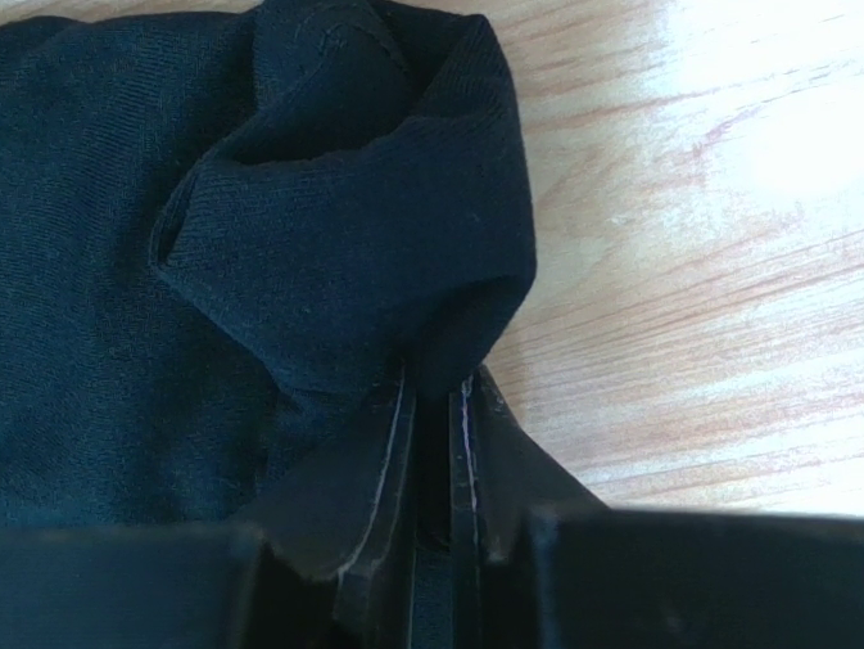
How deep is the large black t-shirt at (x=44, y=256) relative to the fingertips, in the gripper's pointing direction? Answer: about 20mm
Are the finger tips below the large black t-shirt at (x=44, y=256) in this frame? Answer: yes
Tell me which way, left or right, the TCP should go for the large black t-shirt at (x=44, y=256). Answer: left
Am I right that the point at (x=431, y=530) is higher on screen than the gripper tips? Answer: no
